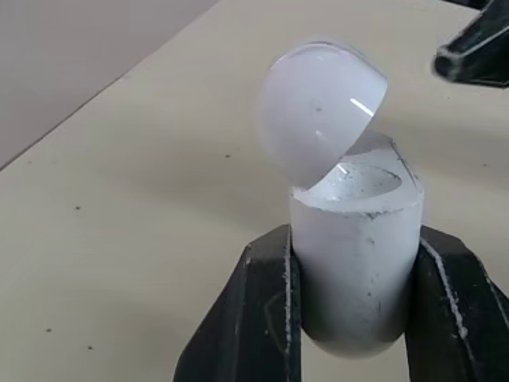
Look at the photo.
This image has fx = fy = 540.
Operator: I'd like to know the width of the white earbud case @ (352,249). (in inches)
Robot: 0.8 in
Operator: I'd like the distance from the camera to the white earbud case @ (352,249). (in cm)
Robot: 7.5 cm
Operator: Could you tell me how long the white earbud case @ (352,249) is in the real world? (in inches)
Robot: 1.9 in
